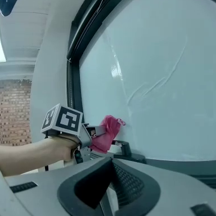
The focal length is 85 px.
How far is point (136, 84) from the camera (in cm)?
25.2
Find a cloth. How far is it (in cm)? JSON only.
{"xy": [107, 126], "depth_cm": 30.0}
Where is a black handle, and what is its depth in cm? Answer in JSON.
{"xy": [127, 149], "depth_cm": 25.0}
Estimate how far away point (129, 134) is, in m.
0.284
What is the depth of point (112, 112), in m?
0.348
